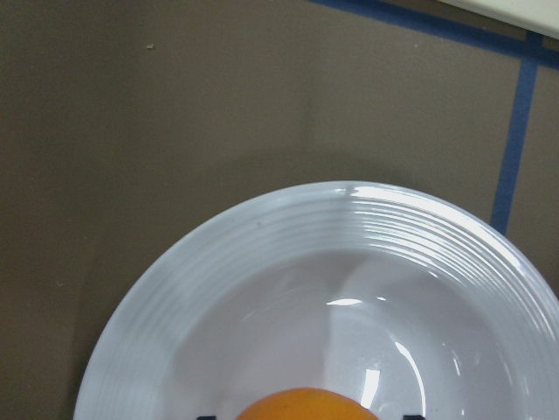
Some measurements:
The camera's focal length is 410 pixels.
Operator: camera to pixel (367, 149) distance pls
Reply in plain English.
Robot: It's roughly 20.5cm from the lens.
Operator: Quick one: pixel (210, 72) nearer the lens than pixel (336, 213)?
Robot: no
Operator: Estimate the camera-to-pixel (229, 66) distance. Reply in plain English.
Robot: Close to 19.8cm.
